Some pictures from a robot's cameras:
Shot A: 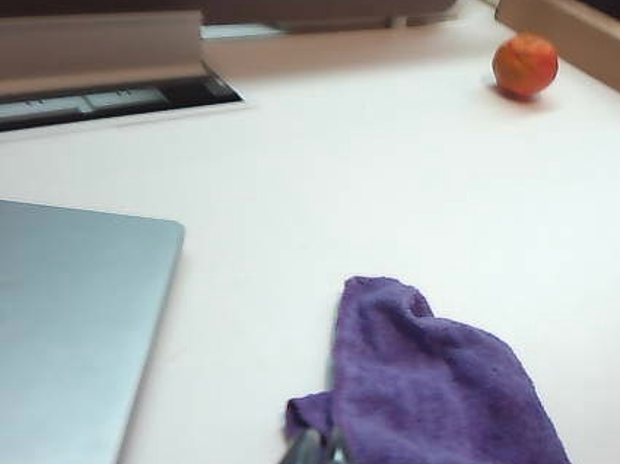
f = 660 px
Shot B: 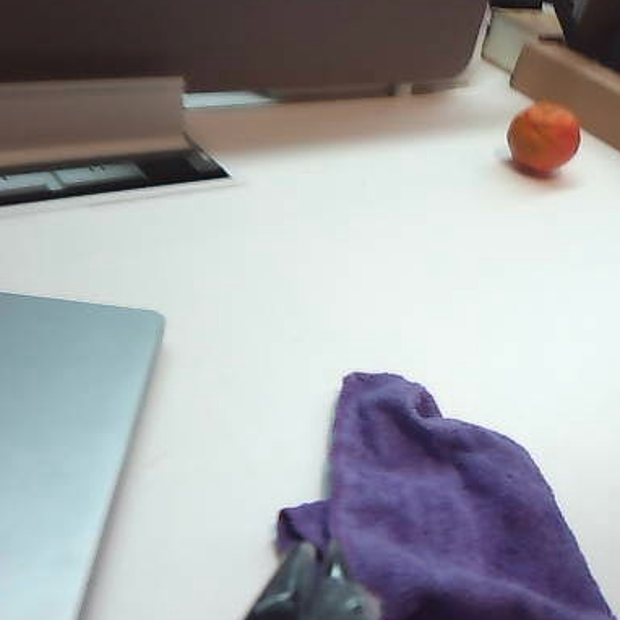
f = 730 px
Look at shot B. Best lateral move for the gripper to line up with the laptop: left.
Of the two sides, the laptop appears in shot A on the left.
